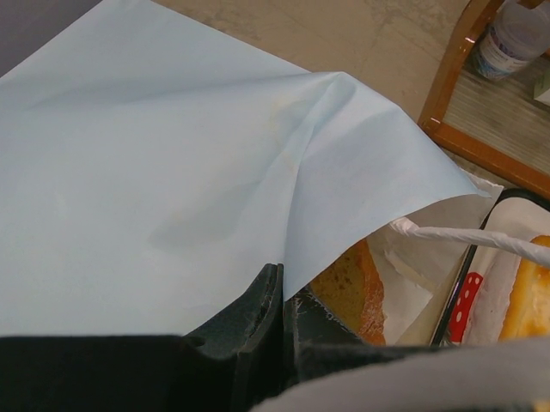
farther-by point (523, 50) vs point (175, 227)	2.8 inches.
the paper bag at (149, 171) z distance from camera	10.8 inches.
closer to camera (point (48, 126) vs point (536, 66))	Point (48, 126).
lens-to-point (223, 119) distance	10.3 inches.
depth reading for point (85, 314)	10.4 inches.
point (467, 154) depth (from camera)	13.8 inches.
